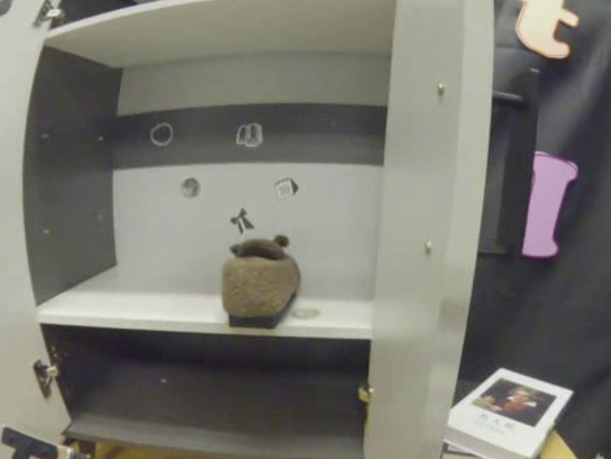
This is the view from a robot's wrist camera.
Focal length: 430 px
**Question:** Between point (x=377, y=198) and point (x=401, y=427), what's closest to the camera?
**Answer:** Point (x=401, y=427)

**Question:** Tell me the distance between point (x=401, y=427) and point (x=470, y=447).
**Answer:** Approximately 0.401 m

**Question:** From the camera's point of view, which is nearer: point (x=150, y=262) or point (x=300, y=403)?
**Answer:** Point (x=300, y=403)

**Question:** Is point (x=442, y=402) nearer to the camera than point (x=477, y=453), or the other way round?
**Answer:** Point (x=442, y=402)

**Question:** How far do you reckon point (x=150, y=262) is from point (x=442, y=402)?
**Answer:** Approximately 0.671 m

**Question:** How distant is point (x=477, y=453) from point (x=300, y=403)?
**Answer:** Approximately 0.302 m

**Question:** Can you tell how far point (x=470, y=447) is from the camera?
**Answer:** Approximately 0.530 m

